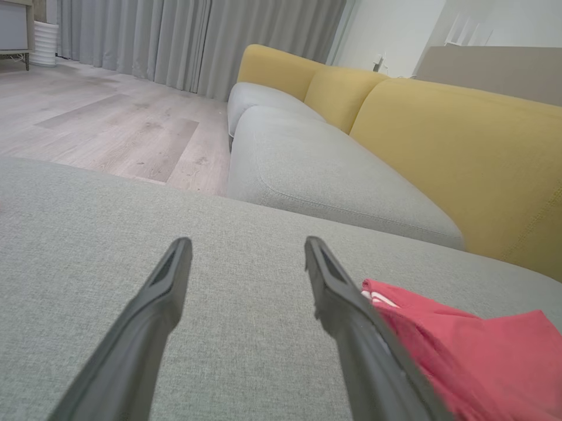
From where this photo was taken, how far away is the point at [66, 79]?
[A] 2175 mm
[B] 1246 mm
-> [A] 2175 mm
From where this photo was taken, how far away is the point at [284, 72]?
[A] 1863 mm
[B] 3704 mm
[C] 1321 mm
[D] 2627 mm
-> [D] 2627 mm
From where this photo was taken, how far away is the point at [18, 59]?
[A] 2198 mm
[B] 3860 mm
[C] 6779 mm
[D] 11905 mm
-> [A] 2198 mm
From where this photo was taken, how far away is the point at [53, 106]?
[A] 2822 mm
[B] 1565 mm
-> [B] 1565 mm
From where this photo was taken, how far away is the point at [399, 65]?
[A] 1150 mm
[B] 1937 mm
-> [B] 1937 mm
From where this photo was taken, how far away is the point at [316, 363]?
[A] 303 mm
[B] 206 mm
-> [B] 206 mm
